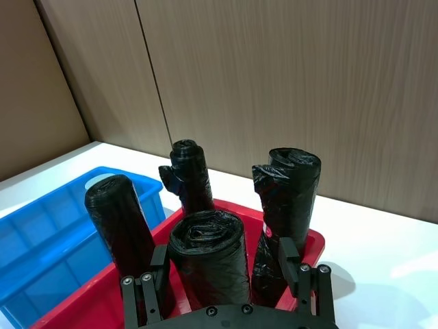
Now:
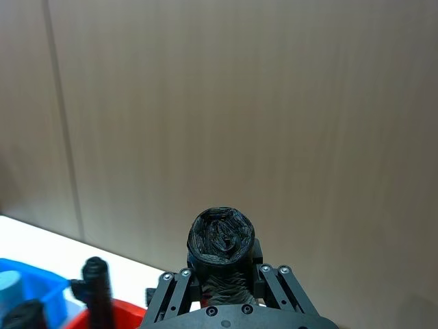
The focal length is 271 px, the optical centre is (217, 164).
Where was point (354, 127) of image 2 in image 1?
out of view
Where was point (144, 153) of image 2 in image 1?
[231, 28]
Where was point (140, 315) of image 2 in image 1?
[246, 215]
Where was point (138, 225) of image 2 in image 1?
[231, 129]
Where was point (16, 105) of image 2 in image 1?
[93, 16]
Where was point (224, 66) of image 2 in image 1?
out of view
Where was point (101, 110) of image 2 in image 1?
out of view
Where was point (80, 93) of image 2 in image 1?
out of view
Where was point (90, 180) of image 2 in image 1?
[174, 85]
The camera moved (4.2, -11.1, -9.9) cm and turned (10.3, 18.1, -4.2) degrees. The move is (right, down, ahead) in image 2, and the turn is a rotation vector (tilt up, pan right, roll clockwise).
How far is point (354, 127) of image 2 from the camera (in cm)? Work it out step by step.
Same point in image 1: out of view, so can't triangulate
Depth by eye ≈ 36.2 cm
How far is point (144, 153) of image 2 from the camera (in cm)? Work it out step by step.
Same point in image 1: (231, 28)
Lens distortion: small
With the camera's turn undone = (231, 28) rotated by (-10.3, -18.1, 4.2) degrees = (154, 80)
Parallax in y = 80 - 153 = -73 px
Pixels from centre = 80 - 164 = -84 px
Depth = (focal length * move down - pixels from centre * move ahead) / parallax = (271 * (-11.1) - (-84) * (-9.9)) / (-73) = (-3008.1 - 831.6) / (-73) = -3839.7 / (-73) = 52.6 cm
